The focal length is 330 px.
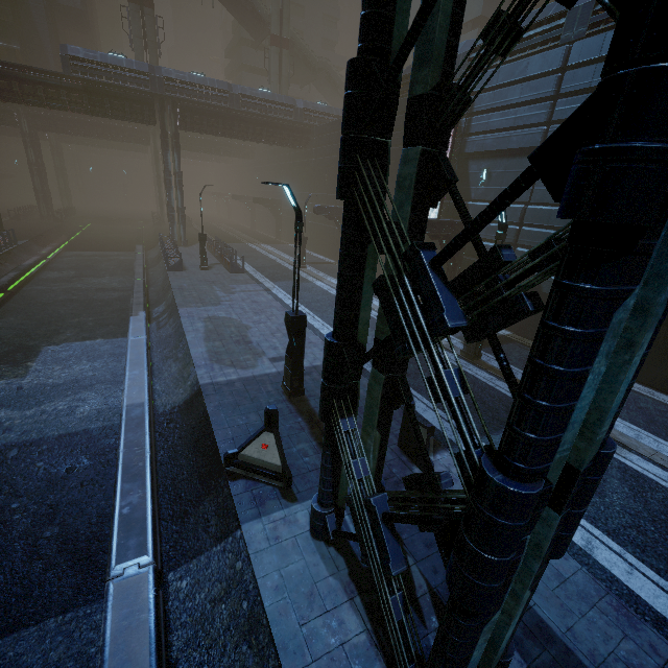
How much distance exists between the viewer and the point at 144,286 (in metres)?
20.1

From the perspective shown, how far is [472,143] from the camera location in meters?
17.5

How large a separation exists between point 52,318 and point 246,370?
1221 centimetres

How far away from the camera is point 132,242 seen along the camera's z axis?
1522 inches

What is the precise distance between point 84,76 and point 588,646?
122ft

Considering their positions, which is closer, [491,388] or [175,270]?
[491,388]

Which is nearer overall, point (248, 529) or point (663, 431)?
point (248, 529)

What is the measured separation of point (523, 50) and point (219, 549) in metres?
22.1

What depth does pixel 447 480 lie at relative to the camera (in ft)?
14.7

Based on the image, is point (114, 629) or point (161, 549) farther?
point (161, 549)

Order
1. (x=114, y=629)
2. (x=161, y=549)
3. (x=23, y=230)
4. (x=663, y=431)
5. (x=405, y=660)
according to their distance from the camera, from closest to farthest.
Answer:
(x=405, y=660), (x=114, y=629), (x=161, y=549), (x=663, y=431), (x=23, y=230)

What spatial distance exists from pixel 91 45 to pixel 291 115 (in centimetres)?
4576

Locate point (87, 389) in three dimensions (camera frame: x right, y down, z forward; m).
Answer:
(-8.18, 1.85, 11.06)

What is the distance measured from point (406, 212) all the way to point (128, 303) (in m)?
19.8

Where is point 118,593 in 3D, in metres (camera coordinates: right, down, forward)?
(-3.25, 3.91, 5.04)

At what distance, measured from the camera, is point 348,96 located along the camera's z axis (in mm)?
3396

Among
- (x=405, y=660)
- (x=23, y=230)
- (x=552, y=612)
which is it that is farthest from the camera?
(x=23, y=230)

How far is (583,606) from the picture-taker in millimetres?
5074

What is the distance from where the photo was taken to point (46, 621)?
5238 millimetres

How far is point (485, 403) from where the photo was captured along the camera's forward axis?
33.8ft

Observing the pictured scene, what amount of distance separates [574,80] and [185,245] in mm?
30546

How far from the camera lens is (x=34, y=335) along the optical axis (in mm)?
14438

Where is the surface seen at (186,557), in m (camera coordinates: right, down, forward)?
(-2.72, 4.12, 6.15)
